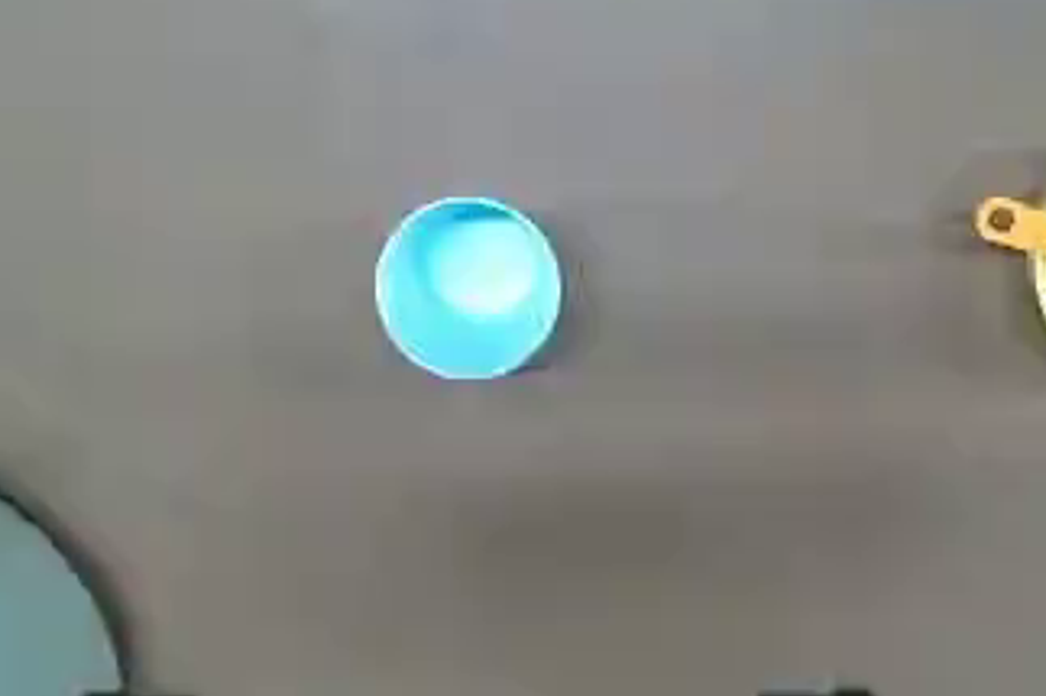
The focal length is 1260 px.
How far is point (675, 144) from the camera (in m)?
0.586
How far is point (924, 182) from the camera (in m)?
0.587
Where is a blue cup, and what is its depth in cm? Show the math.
Location: (467, 273)
Edges: (469, 199), (469, 377)
Size in pixels = 377 - 199 = 178 px
Actual size ≈ 8.1 cm
Distance from the camera = focal length × actual size / size in pixels = 1260 × 8.1 / 178 = 57.3 cm
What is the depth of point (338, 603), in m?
0.635
